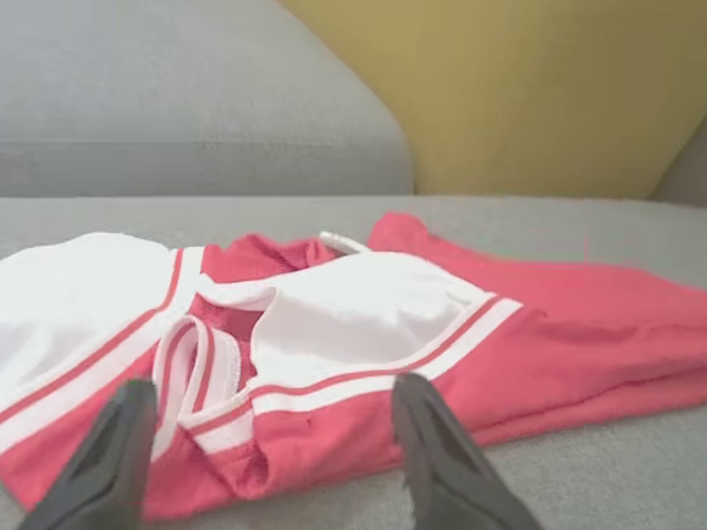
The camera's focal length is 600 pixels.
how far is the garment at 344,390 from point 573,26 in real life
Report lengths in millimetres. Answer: 491 mm
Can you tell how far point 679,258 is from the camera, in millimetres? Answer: 498 mm
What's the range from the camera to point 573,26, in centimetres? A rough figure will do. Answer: 60 cm
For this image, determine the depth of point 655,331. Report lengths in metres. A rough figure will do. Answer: 0.34 m
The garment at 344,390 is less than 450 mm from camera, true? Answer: yes
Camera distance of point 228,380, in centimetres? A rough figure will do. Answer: 22 cm
